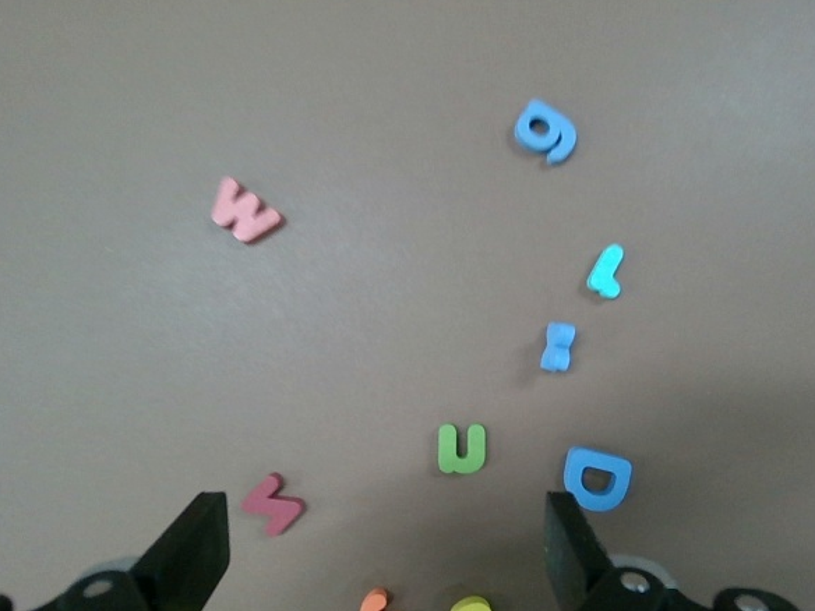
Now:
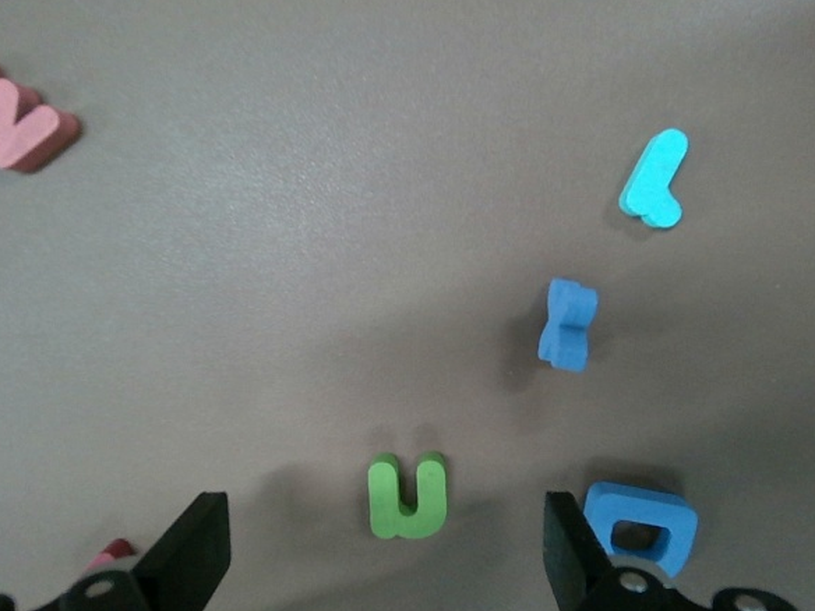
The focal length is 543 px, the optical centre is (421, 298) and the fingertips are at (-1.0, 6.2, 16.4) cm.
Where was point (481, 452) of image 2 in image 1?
[505, 422]
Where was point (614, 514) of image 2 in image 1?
[583, 463]
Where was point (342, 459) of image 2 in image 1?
[423, 424]
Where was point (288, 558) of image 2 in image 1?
[386, 485]
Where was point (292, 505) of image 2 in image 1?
[390, 451]
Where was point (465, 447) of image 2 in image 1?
[496, 419]
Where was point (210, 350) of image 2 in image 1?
[347, 355]
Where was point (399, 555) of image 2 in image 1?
[456, 483]
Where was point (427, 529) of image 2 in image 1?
[473, 467]
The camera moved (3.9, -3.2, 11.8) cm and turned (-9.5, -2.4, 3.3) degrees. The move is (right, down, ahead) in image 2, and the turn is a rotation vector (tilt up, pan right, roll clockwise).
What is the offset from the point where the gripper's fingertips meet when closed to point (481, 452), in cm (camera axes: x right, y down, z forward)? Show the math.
Match in image 1: (505, 422)
Lens distortion: small
With the camera's turn undone = (505, 422) rotated by (9.5, 2.4, -3.3) degrees = (531, 325)
Disparity in y = 325 - 452 = -127 px
Pixels from centre = 325 - 298 = 27 px
Depth = (focal length * move down - pixels from centre * move ahead) / disparity = (543 * (-3.2) - 27 * 11.8) / (-127) = (-1737.6 - 318.6) / (-127) = -2056.2 / (-127) = 16.2 cm
Right of the camera = (x - centre x) * depth / focal length = (481 - 421) * 16.2 / 543 = 1.8 cm
Down from the camera = (y - centre y) * depth / focal length = (452 - 298) * 16.2 / 543 = 4.6 cm
Offset = (right, down, depth) - fingertips = (1.8, 4.6, 16.2) - (-1.0, 6.2, 16.4) = (2.8, -1.6, -0.2) cm
Between the fingers? maybe
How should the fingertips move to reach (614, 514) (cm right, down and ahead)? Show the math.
Match in image 1: (583, 463)
Lens distortion: small
With the camera's turn undone = (583, 463) rotated by (9.5, 2.4, -3.3) degrees = (609, 360)
Disparity in y = 360 - 514 = -154 px
Pixels from centre = 360 - 298 = 62 px
Depth = (focal length * move down - pixels from centre * move ahead) / disparity = (543 * (-3.2) - 62 * 11.8) / (-154) = (-1737.6 - 731.6) / (-154) = -2469.2 / (-154) = 16.0 cm
Right of the camera = (x - centre x) * depth / focal length = (614 - 421) * 16.0 / 543 = 5.7 cm
Down from the camera = (y - centre y) * depth / focal length = (514 - 298) * 16.0 / 543 = 6.4 cm
Offset = (right, down, depth) - fingertips = (5.7, 6.4, 16.0) - (-1.0, 6.2, 16.4) = (6.7, 0.2, -0.4) cm
Between the fingers? no
